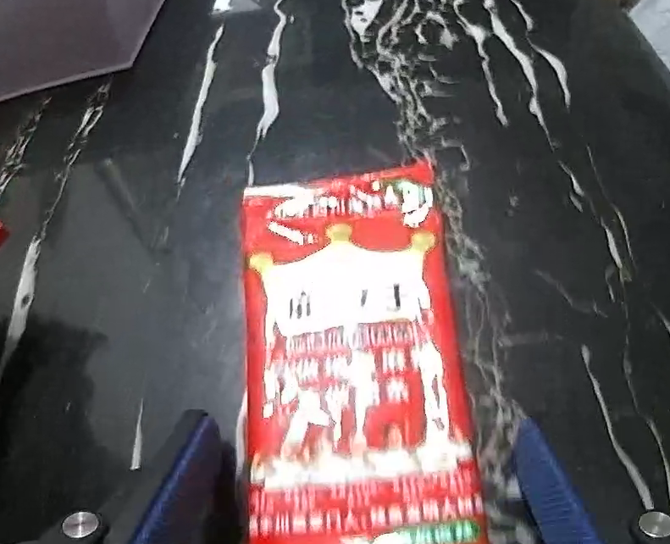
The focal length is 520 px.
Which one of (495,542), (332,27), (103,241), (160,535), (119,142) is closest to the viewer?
(160,535)

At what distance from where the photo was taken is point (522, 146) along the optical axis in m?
0.17

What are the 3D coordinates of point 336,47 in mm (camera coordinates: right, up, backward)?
(0, 97, -212)

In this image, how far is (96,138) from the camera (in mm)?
197

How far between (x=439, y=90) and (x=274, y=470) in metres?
0.15

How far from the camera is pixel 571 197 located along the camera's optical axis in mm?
158

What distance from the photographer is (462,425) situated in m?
0.11

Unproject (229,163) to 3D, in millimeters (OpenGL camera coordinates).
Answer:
(-37, 38, -179)

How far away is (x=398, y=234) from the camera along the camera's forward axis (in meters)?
0.14

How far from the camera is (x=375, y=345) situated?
0.411 feet

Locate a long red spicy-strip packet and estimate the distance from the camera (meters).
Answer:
[363,402], 0.117 meters

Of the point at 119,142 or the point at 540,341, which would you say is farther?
the point at 119,142

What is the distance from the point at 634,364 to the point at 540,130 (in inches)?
3.64

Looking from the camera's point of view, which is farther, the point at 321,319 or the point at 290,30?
the point at 290,30

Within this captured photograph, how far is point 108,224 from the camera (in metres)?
0.17

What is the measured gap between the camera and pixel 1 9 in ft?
0.60

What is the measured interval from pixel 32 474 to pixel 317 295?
98 millimetres

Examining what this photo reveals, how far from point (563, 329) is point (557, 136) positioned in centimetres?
7.8
